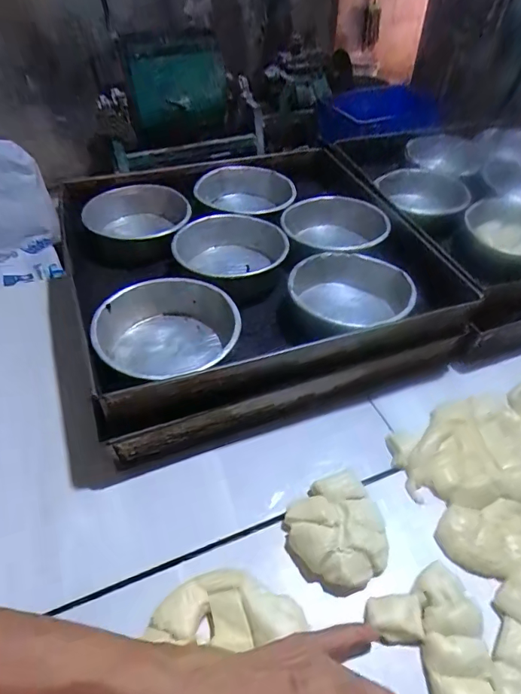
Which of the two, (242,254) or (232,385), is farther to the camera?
(242,254)

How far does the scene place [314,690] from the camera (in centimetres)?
29.1

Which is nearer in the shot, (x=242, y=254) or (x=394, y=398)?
(x=394, y=398)

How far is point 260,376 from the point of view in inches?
18.24

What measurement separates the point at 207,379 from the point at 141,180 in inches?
16.54

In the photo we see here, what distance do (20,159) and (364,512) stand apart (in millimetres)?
1687

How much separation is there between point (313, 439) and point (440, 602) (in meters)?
0.274

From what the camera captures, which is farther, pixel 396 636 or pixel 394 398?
pixel 394 398

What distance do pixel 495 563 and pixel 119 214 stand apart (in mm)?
676

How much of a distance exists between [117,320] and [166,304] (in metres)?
0.066

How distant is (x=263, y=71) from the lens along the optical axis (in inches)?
95.91

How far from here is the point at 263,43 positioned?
2.277 metres

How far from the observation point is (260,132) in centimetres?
260.6

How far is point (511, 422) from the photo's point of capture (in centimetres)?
51.0

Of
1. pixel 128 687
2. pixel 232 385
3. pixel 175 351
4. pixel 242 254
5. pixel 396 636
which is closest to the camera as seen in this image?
pixel 128 687

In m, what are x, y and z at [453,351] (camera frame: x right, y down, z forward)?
(0.255, 0.005, 0.571)

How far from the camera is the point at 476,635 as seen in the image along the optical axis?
1.175 ft

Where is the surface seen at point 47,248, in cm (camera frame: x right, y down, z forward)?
(-89.0, -41.0, 180.6)

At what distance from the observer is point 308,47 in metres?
2.353

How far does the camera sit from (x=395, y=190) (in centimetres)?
79.0

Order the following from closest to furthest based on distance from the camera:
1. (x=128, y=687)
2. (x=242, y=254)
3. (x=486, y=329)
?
(x=128, y=687) → (x=486, y=329) → (x=242, y=254)

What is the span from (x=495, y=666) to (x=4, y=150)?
184.1 centimetres

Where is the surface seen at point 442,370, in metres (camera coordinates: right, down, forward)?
(0.241, 0.031, 0.574)
